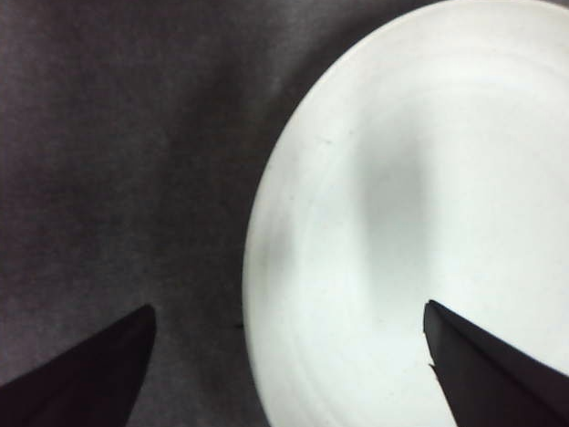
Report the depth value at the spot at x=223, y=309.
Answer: 150 mm
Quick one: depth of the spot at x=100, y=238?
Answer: 141 mm
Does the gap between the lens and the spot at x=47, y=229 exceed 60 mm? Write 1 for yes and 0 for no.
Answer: 1
